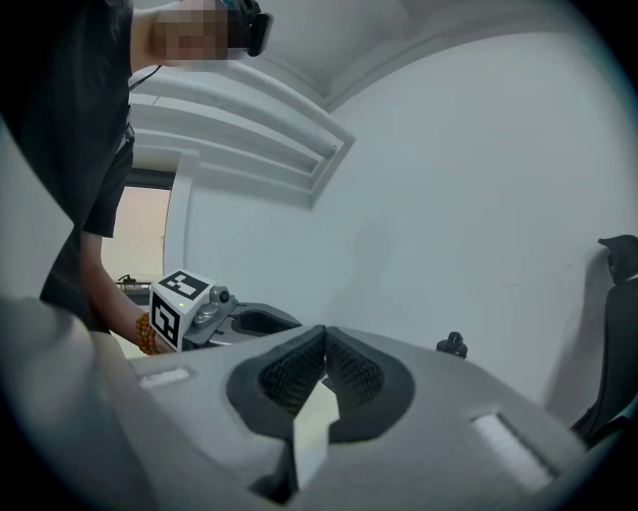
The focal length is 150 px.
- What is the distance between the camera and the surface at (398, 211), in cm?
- 78 centimetres
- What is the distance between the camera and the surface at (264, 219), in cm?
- 108 centimetres
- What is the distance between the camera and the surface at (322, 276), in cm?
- 124 centimetres
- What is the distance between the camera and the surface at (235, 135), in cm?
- 88 centimetres
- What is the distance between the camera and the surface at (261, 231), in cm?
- 106 centimetres
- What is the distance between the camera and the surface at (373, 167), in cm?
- 88 centimetres
